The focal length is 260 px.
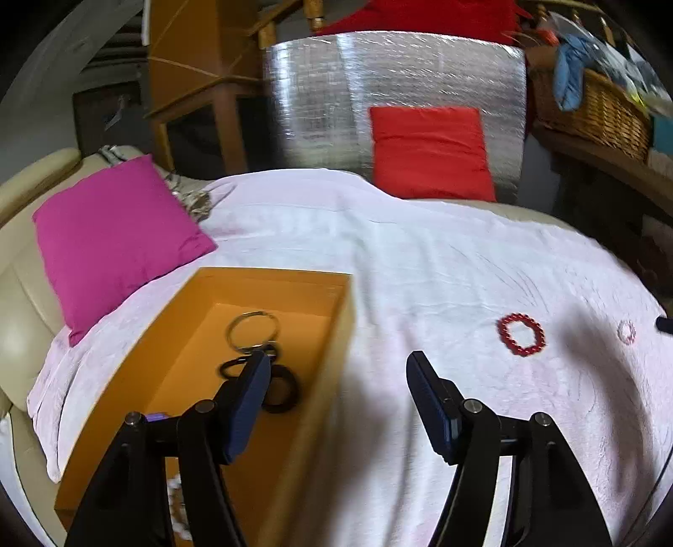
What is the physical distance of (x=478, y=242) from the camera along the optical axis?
394 mm

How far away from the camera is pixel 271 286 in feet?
0.920

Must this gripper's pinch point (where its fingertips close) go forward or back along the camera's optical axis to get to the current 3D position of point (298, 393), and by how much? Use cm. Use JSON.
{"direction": "forward", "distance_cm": 8.0}

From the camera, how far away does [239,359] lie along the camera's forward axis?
0.247 meters

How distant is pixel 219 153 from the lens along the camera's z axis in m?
0.788

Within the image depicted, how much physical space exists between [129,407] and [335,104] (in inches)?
40.93

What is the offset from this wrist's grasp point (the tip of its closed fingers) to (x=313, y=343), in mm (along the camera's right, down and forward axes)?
(-22, 20, 127)

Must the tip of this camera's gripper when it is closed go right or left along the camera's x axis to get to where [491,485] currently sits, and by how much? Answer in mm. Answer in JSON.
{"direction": "right", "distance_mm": 37}

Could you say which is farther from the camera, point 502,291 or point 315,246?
point 315,246

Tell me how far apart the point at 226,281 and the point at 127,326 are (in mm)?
228

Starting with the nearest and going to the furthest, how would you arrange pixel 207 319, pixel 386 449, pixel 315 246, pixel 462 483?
1. pixel 462 483
2. pixel 386 449
3. pixel 207 319
4. pixel 315 246

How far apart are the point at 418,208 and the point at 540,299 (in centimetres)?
34.0

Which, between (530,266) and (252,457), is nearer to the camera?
(252,457)

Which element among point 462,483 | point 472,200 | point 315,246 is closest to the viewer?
point 462,483

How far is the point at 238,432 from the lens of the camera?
6.8 cm

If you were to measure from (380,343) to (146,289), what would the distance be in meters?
0.435

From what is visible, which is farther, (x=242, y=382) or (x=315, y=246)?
(x=315, y=246)

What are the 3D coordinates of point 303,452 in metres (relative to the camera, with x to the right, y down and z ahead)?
(-0.020, 0.104, 0.141)

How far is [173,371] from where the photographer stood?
24.2cm

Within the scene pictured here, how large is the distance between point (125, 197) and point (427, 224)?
639mm

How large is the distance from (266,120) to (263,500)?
113.9 cm

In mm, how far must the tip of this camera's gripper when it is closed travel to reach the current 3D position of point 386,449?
102

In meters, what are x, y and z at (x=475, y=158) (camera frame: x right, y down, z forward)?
(0.449, -0.421, 0.667)

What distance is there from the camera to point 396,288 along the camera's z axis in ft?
1.034

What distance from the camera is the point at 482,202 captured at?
2.076 feet

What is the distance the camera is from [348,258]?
0.387 meters

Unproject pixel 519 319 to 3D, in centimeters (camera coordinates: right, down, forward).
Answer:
(21.0, 3.4, 24.1)
